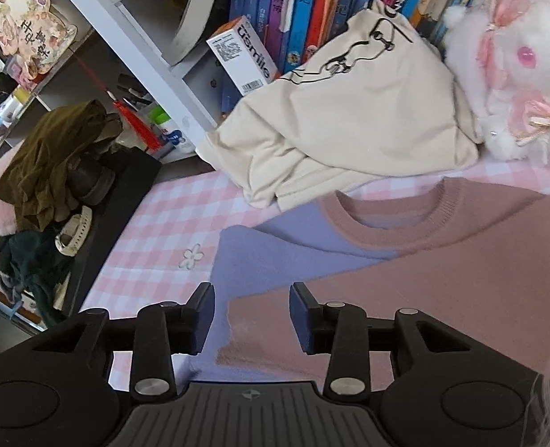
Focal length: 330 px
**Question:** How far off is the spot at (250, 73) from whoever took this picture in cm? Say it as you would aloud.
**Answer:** Thirty-seven centimetres

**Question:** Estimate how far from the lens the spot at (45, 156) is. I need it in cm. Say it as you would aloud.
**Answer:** Forty-nine centimetres

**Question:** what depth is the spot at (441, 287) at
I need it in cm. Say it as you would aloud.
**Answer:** Twenty-two centimetres

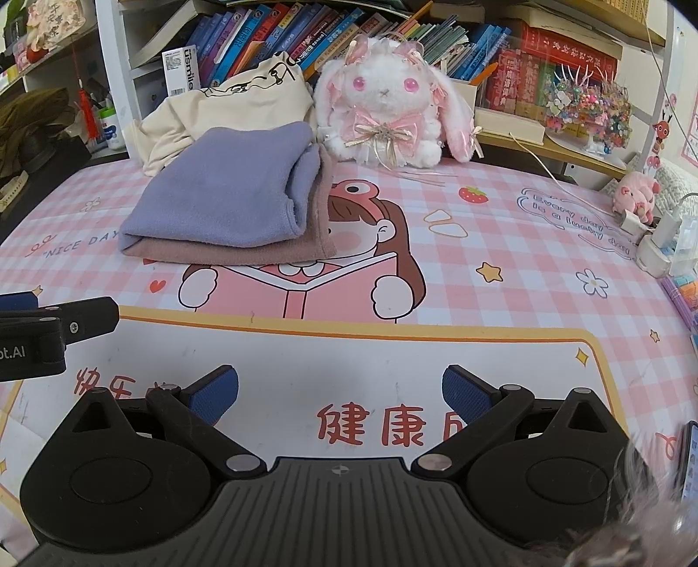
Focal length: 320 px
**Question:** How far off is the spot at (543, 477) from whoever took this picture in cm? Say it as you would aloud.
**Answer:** Four centimetres

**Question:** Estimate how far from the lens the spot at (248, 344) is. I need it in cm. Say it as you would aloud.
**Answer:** Twenty-two centimetres

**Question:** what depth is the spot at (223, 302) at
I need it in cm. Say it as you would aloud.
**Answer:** Twenty-five centimetres

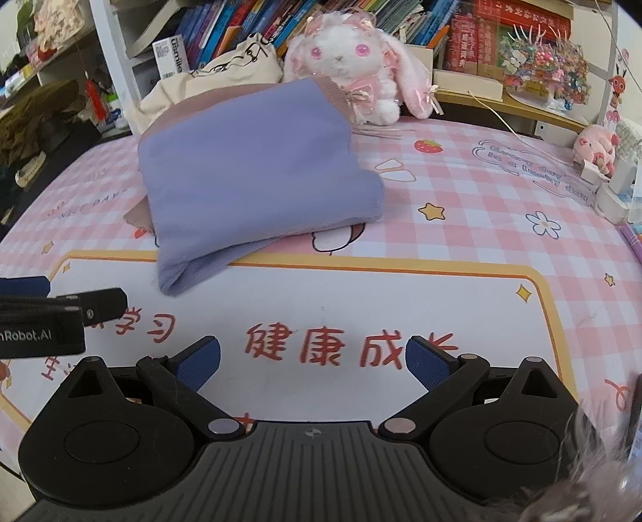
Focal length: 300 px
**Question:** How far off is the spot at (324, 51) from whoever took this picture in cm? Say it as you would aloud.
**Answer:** Thirty-two centimetres

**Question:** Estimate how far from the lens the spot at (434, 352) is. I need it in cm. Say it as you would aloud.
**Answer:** Ten centimetres

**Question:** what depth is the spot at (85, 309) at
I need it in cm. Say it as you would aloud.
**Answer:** Twelve centimetres

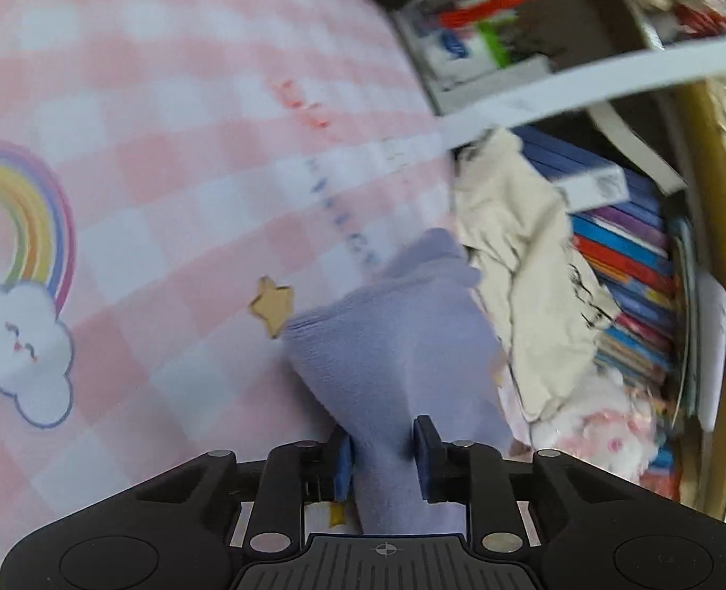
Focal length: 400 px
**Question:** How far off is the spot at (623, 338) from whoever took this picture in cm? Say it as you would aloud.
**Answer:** Forty-eight centimetres

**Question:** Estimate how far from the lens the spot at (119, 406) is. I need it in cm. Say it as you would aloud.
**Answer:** Ten centimetres

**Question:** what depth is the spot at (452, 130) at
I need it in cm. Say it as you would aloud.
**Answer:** Forty-two centimetres

